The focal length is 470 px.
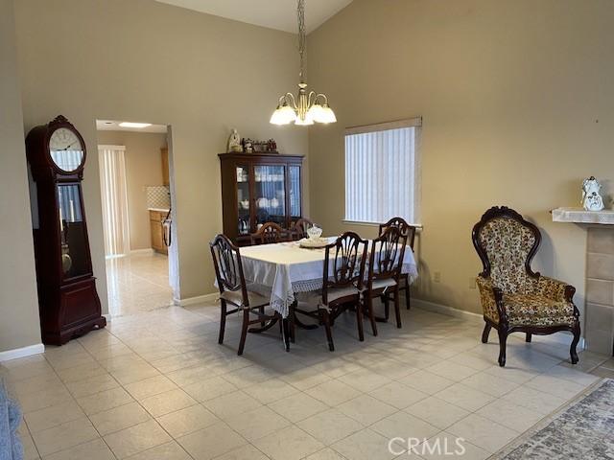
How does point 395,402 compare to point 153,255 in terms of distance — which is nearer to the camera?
point 395,402

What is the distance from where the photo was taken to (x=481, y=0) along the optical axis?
4.31 m

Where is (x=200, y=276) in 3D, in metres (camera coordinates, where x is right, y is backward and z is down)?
(-1.27, -5.54, 0.55)

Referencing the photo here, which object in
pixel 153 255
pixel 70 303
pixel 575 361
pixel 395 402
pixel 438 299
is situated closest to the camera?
pixel 395 402

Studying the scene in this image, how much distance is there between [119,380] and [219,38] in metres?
3.93

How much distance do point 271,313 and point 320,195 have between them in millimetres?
1962

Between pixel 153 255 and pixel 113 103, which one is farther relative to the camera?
pixel 153 255

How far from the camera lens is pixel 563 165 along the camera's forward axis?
3.88m

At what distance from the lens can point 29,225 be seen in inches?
151

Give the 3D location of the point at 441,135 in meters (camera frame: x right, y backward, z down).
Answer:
(1.38, -4.77, -0.97)

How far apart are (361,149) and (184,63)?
2262 mm

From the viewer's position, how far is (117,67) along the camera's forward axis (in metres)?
4.73

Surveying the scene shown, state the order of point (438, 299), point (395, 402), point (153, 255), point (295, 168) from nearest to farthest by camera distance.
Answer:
1. point (395, 402)
2. point (438, 299)
3. point (295, 168)
4. point (153, 255)

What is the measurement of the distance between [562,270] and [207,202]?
375 centimetres

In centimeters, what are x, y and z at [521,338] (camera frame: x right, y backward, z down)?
(190, -413, 96)

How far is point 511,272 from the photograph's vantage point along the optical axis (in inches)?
159

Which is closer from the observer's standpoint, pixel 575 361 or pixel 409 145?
pixel 575 361

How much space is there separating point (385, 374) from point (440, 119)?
2.68 metres

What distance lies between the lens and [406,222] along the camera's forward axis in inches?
202

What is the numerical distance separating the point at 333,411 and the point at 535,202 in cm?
259

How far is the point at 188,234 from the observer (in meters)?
5.40

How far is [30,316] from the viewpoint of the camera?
3.89m

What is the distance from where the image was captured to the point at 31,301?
3.89 metres
